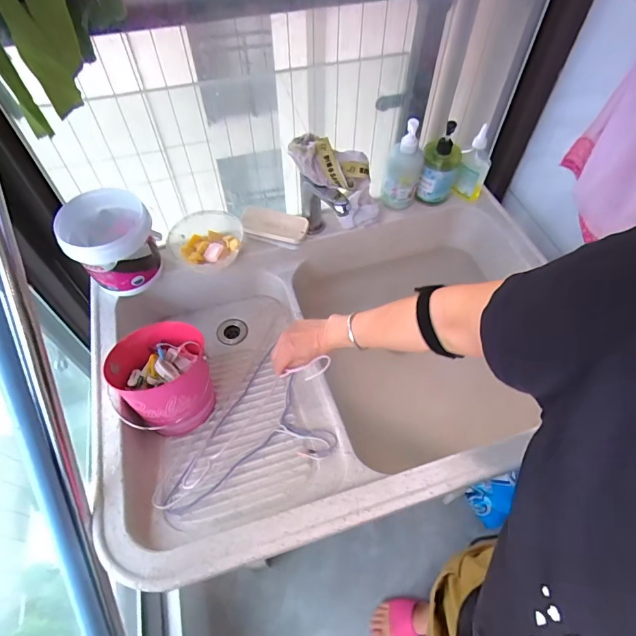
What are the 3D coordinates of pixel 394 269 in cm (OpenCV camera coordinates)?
(17.5, -11.1, 96.7)

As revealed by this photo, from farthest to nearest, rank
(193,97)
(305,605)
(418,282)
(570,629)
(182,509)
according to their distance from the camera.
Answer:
1. (305,605)
2. (418,282)
3. (193,97)
4. (182,509)
5. (570,629)

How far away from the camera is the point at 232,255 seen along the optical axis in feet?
2.58

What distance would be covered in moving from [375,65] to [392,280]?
0.44 metres

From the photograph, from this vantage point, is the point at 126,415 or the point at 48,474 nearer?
the point at 48,474

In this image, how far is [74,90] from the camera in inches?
21.98

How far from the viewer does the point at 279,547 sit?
0.54 meters

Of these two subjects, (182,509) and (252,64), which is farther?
(252,64)

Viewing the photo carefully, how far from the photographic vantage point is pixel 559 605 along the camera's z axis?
214 millimetres

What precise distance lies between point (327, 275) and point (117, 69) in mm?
545

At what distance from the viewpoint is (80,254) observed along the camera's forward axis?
2.212 ft

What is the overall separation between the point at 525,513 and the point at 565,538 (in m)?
0.03

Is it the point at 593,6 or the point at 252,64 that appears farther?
the point at 252,64

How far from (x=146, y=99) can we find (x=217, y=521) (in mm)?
751

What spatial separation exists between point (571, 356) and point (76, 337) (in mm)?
915

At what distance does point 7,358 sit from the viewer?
1.598 feet

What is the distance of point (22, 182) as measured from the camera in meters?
0.66

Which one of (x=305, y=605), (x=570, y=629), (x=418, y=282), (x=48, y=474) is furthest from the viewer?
(x=305, y=605)

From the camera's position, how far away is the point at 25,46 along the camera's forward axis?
1.655ft

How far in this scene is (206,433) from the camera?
0.70 metres

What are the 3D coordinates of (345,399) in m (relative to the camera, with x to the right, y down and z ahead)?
(0.051, 0.149, 0.773)

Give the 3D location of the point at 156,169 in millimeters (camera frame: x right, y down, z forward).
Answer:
(-356, -327, 932)

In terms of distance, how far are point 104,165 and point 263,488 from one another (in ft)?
2.41
